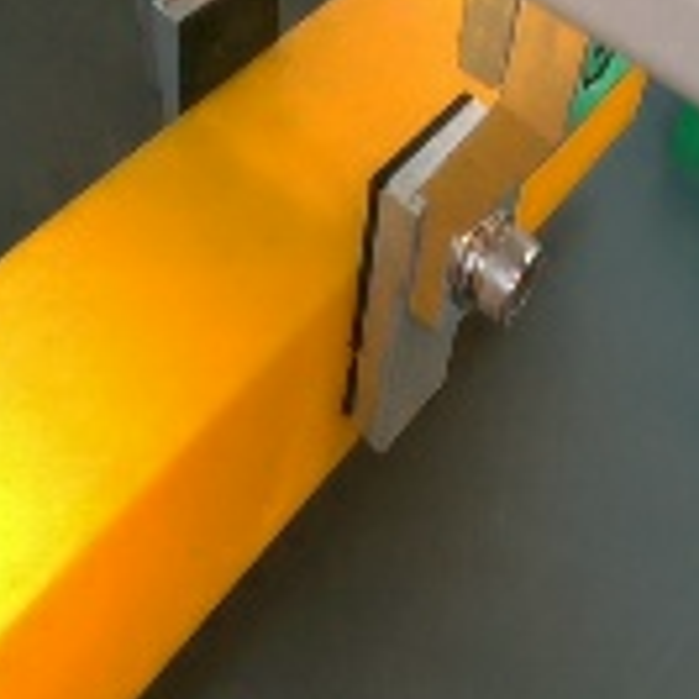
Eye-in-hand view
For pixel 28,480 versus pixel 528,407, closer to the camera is pixel 28,480.
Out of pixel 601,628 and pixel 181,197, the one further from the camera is pixel 601,628.
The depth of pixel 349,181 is 0.129 m.
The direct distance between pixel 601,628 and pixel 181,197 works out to 0.102 m.
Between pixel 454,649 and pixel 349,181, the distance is 0.072 m.
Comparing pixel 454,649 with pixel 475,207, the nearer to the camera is pixel 475,207.
